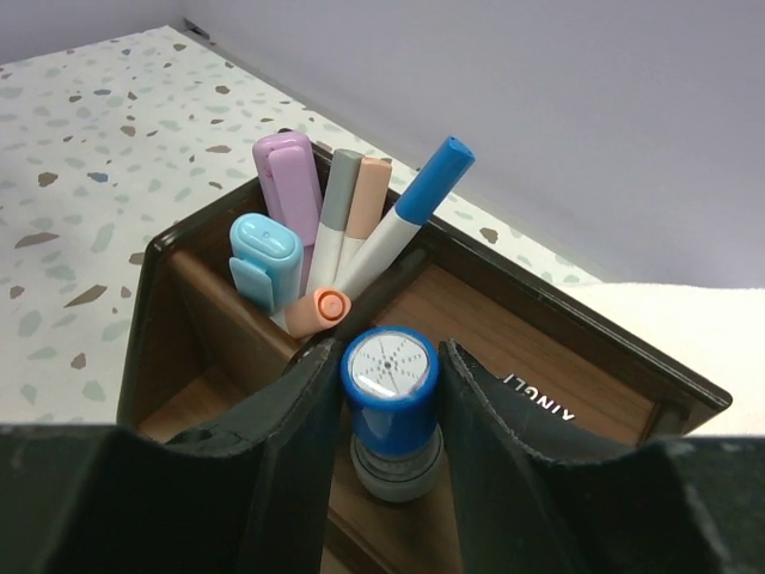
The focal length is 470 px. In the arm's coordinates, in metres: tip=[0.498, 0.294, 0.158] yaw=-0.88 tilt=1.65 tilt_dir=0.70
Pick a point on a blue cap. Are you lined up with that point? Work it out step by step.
Blue cap: pixel (389, 370)
Going straight down, the gripper lands at: (362, 508)
Offset right in the picture ≈ -0.001 m
Offset up in the picture ≈ -0.019 m (measured in the arm's xy plane; from this camera angle, the point appears above the landing spot)
Picture right, in the arm's axes = (cos(yaw), sin(yaw)) = (cos(-0.88), sin(-0.88)) = (0.637, -0.771)
Picture up, in the arm's axes = (-sin(yaw), cos(yaw)) = (0.771, 0.637)
Move = offset right × picture right + offset up × picture up = -0.001 × (0.637, -0.771) + (-0.019) × (0.771, 0.637) = (-0.015, -0.011) m
Goal = tip + move = (0.498, 0.294) + (-0.015, -0.011) = (0.483, 0.283) m
Length of the move = √((-0.015)² + (-0.011)²) = 0.019 m
Lined up (within 0.02 m)? 0.019 < 0.02, so yes
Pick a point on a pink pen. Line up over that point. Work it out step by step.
Pink pen: pixel (282, 156)
Going straight down, the gripper lands at: (362, 508)
Offset right in the picture ≈ -0.043 m
Offset up in the picture ≈ 0.073 m
Picture right, in the arm's axes = (cos(yaw), sin(yaw)) = (cos(-0.88), sin(-0.88)) = (0.637, -0.771)
Picture up, in the arm's axes = (-sin(yaw), cos(yaw)) = (0.771, 0.637)
Move = offset right × picture right + offset up × picture up = -0.043 × (0.637, -0.771) + 0.073 × (0.771, 0.637) = (0.029, 0.080) m
Goal = tip + move = (0.498, 0.294) + (0.029, 0.080) = (0.527, 0.374) m
Length of the move = √(0.029² + 0.080²) = 0.085 m
Lined up to begin with (within 0.02 m)? 0.085 ≥ 0.02, so no
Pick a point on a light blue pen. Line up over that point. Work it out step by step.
Light blue pen: pixel (267, 262)
Going straight down, the gripper lands at: (362, 508)
Offset right in the picture ≈ -0.039 m
Offset up in the picture ≈ 0.015 m
Picture right, in the arm's axes = (cos(yaw), sin(yaw)) = (cos(-0.88), sin(-0.88)) = (0.637, -0.771)
Picture up, in the arm's axes = (-sin(yaw), cos(yaw)) = (0.771, 0.637)
Move = offset right × picture right + offset up × picture up = -0.039 × (0.637, -0.771) + 0.015 × (0.771, 0.637) = (-0.013, 0.040) m
Goal = tip + move = (0.498, 0.294) + (-0.013, 0.040) = (0.485, 0.334) m
Length of the move = √((-0.013)² + 0.040²) = 0.042 m
Lined up to begin with (within 0.02 m)? 0.042 ≥ 0.02, so no
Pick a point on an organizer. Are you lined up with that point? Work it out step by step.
Organizer: pixel (203, 349)
Going straight down, the gripper lands at: (362, 508)
Offset right in the picture ≈ -0.082 m
Offset up in the picture ≈ 0.046 m
Picture right, in the arm's axes = (cos(yaw), sin(yaw)) = (cos(-0.88), sin(-0.88)) = (0.637, -0.771)
Picture up, in the arm's axes = (-sin(yaw), cos(yaw)) = (0.771, 0.637)
Move = offset right × picture right + offset up × picture up = -0.082 × (0.637, -0.771) + 0.046 × (0.771, 0.637) = (-0.017, 0.093) m
Goal = tip + move = (0.498, 0.294) + (-0.017, 0.093) = (0.481, 0.387) m
Length of the move = √((-0.017)² + 0.093²) = 0.095 m
Lined up (within 0.02 m)? 0.095 ≥ 0.02, so no
